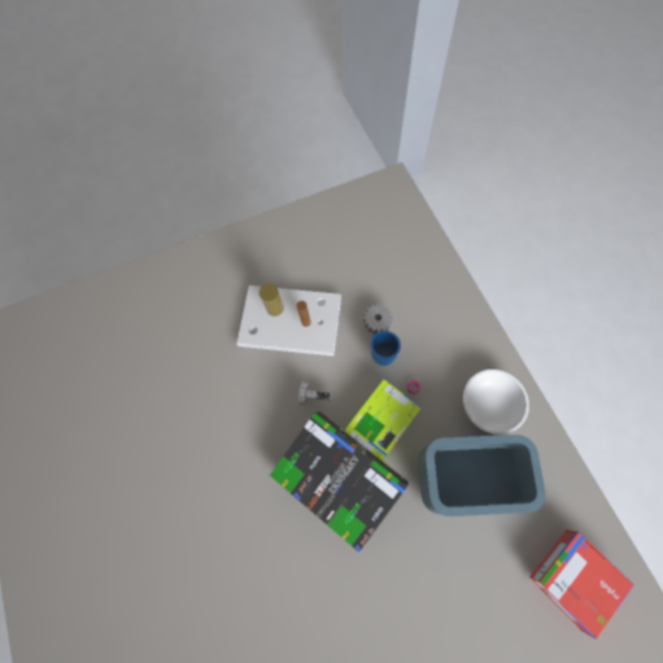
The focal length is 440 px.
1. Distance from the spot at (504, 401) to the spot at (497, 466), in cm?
8cm
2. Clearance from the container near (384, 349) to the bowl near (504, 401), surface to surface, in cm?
9cm
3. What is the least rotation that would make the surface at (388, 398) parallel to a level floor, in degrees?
0°
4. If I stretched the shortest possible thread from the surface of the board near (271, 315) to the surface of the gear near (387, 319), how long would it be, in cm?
4cm
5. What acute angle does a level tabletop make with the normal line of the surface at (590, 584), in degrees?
90°
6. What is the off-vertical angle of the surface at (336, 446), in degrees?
72°
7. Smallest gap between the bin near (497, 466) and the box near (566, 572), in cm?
6cm
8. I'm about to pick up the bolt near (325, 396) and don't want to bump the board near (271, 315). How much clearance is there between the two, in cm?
4cm
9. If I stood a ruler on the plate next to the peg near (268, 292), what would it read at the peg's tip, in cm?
5cm
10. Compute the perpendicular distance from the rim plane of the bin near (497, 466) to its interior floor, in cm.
6cm
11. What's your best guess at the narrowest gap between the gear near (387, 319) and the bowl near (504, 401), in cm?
13cm
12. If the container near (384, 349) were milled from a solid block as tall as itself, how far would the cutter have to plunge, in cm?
3cm
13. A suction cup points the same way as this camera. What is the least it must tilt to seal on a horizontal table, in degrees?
21°
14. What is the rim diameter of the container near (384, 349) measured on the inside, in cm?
3cm
